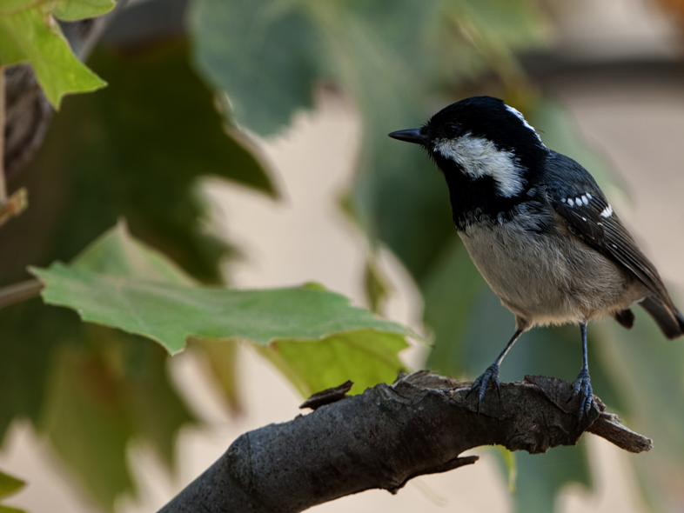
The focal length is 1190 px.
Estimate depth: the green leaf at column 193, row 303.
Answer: 31.2 centimeters
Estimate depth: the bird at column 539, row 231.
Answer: 33.1 centimeters
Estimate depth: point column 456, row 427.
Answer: 26.6 centimeters
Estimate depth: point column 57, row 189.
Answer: 45.1 centimeters
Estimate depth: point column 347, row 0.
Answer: 45.0 centimeters
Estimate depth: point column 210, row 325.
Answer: 30.3 centimeters
